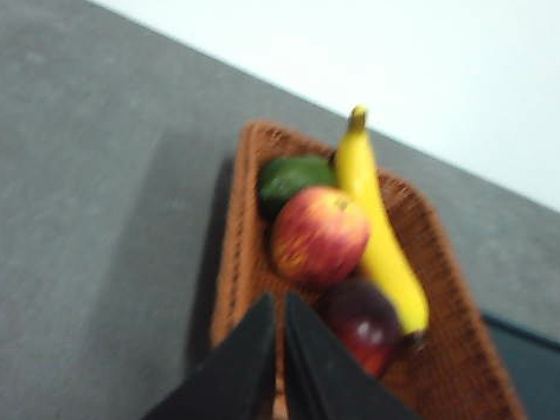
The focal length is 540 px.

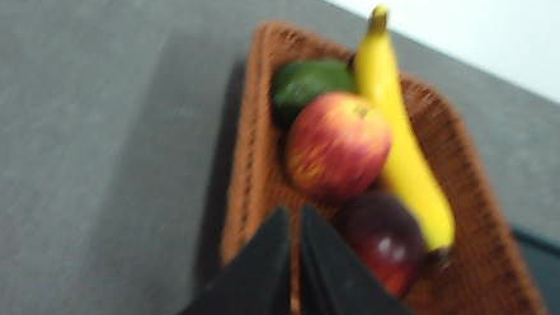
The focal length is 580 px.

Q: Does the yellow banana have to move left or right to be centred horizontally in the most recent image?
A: left
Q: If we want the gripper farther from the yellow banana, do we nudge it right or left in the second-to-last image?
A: left
